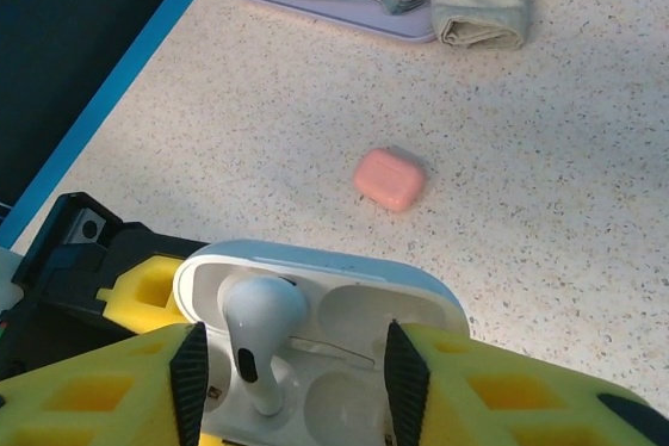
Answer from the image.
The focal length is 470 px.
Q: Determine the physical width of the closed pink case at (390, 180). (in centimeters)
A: 5.7 centimeters, roughly.
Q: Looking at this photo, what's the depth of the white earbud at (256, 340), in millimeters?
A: About 90 millimeters from the camera.
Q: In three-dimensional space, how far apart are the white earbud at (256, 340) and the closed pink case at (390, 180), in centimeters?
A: About 31.9 centimeters, straight-line.
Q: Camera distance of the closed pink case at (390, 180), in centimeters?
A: 39.4 centimeters.
